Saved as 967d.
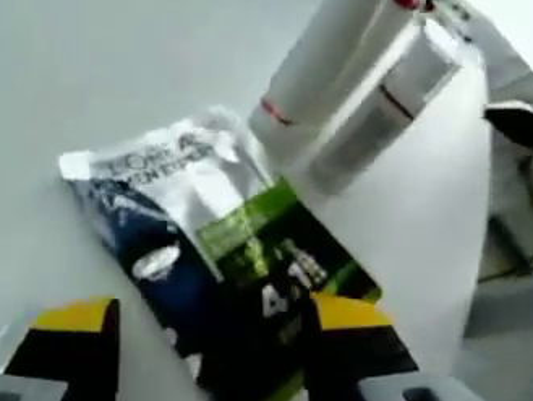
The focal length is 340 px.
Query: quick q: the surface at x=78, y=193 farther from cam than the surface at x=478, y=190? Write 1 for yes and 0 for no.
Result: 0
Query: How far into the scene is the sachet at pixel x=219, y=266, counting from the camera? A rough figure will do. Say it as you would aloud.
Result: six inches
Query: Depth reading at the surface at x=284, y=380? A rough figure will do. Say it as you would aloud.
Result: six inches
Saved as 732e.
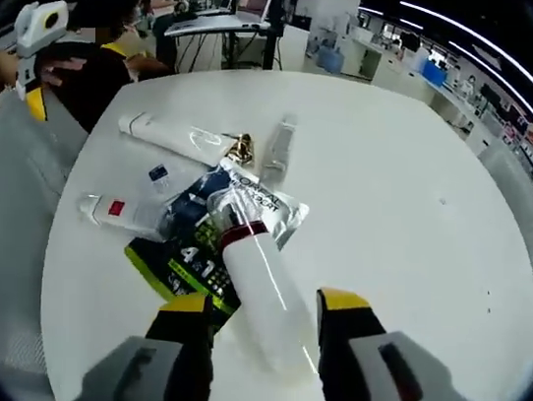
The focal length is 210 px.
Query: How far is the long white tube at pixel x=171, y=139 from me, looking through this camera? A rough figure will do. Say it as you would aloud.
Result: nine inches
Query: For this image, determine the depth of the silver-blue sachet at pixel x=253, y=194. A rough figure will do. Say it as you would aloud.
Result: nine inches
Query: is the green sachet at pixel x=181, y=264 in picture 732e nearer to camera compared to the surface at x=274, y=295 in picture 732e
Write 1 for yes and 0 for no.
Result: 0
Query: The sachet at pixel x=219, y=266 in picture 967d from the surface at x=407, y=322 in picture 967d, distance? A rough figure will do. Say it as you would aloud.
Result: six inches
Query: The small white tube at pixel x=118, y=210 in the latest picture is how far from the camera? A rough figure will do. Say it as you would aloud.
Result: six inches
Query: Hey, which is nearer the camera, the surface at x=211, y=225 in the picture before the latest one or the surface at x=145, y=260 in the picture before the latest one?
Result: the surface at x=145, y=260 in the picture before the latest one
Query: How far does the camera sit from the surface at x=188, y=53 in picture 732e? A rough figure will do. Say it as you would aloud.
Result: fifty-four inches
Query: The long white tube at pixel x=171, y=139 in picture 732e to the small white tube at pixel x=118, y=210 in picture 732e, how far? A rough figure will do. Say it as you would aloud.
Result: five inches
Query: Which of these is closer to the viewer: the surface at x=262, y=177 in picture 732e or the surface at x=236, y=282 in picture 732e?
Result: the surface at x=236, y=282 in picture 732e
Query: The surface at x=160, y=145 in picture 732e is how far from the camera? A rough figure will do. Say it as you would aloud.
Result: ten inches
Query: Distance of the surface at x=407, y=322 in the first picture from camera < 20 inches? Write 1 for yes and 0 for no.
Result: 1
